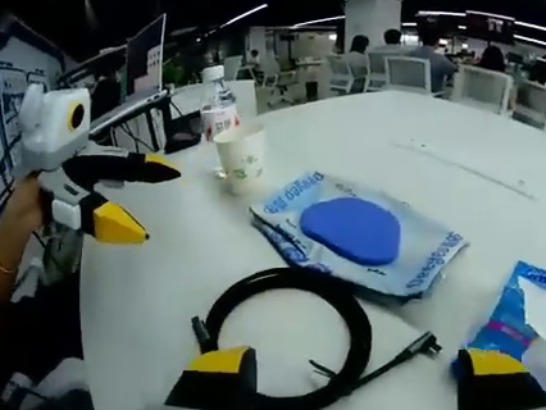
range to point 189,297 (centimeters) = 23.7
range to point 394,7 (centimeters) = 355.9
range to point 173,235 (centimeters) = 33.0
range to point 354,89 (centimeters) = 317.6
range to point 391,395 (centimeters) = 12.7
